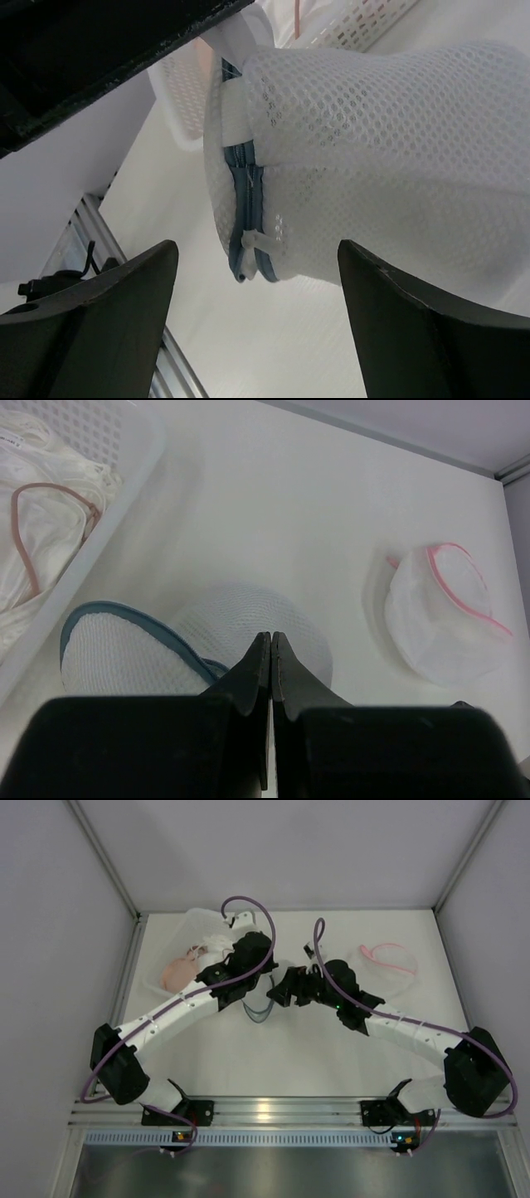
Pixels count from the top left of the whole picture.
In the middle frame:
How far do you reckon point x=213, y=433 is from the basket located at x=124, y=458? Answer in a sentence.
Going straight from point x=213, y=433 to the basket located at x=124, y=458 covers 5.8 inches.
depth of the pink-trimmed bag located at x=438, y=619
Answer in a sentence.
From where the picture was taken, the pink-trimmed bag located at x=438, y=619 is about 17.7 inches away.
For point x=464, y=422 and the basket located at x=124, y=458, how much farther from the camera is the first? Answer in a sentence.
Along the optical axis, point x=464, y=422 is offset behind the basket located at x=124, y=458 by 8.2 inches.
How far does the camera sit from point x=213, y=433? Answer in a sentence.
The camera's distance to point x=213, y=433 comes out to 17.2 inches.
Quick sanity check: point x=36, y=537 more than 20 inches out from the camera? Answer yes or no.
no
How far does the camera sit from point x=354, y=644? Answer in a sentence.
The estimated depth of point x=354, y=644 from the camera is 17.6 inches.
